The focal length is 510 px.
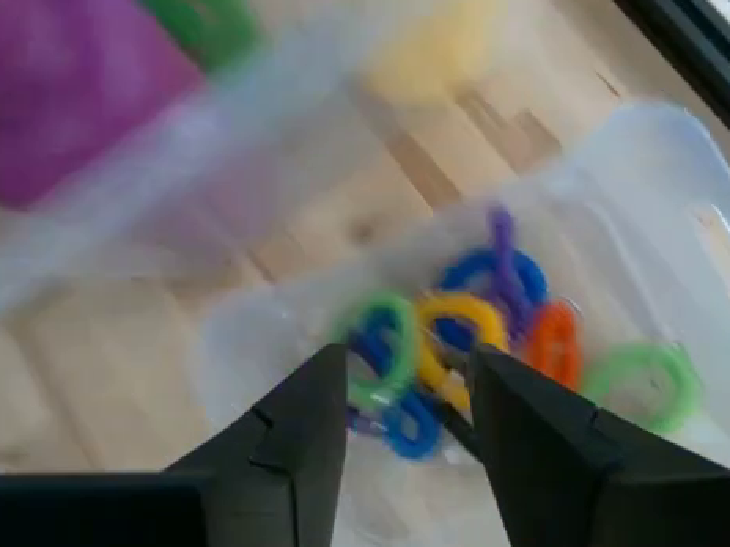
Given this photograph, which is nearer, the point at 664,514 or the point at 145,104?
the point at 664,514

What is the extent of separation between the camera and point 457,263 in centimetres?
24.7

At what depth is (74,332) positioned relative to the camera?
0.267 m

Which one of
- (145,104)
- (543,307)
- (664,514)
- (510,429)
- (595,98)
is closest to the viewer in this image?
(664,514)

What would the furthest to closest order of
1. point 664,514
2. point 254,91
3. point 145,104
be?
point 145,104 → point 254,91 → point 664,514

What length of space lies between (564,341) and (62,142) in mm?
204

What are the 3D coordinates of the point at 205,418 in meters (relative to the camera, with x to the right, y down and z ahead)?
(-0.080, 0.073, 0.257)

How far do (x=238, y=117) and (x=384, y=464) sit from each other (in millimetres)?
186

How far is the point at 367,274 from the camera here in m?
0.255

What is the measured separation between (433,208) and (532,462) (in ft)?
0.633

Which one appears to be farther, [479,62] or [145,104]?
[479,62]

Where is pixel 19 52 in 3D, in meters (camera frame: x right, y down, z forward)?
(-0.075, -0.048, 0.111)

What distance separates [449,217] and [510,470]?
184 mm

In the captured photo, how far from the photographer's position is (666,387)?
0.771 feet

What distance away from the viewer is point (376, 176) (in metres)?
0.262

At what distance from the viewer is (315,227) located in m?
0.262

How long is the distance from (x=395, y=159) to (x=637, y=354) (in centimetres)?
15.0

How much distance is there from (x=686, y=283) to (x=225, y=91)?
22.9cm

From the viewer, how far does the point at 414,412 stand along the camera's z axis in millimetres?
231

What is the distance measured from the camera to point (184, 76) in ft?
0.507

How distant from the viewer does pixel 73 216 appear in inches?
4.52

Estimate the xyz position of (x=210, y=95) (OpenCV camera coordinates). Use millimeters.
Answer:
(-35, -40, 115)

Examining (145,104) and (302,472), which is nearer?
(302,472)
